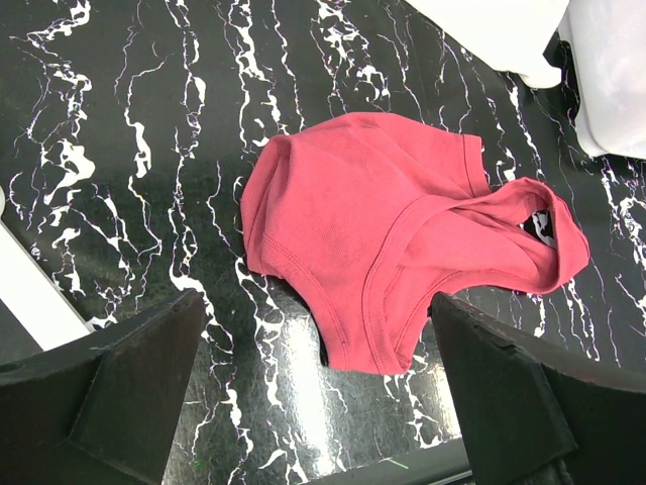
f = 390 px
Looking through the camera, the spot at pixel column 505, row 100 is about 47.4 centimetres away.
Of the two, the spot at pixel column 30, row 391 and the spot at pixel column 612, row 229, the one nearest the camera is the spot at pixel column 30, row 391.
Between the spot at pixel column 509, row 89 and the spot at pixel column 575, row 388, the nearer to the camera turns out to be the spot at pixel column 575, row 388.
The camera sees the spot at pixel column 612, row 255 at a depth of 46.5 centimetres.
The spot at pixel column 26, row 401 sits 6.2 centimetres from the camera.
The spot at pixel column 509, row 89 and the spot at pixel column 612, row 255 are 23.5 centimetres apart.
